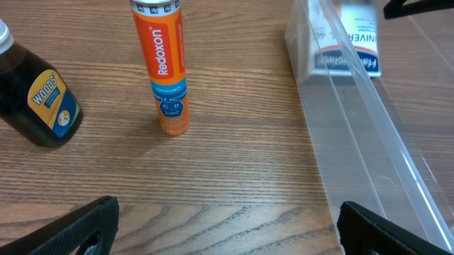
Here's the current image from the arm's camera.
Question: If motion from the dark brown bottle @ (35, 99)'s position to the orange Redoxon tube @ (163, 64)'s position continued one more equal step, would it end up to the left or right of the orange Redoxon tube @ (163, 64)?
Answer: right

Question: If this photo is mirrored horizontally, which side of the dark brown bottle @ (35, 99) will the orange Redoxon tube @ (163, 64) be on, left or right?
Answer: left

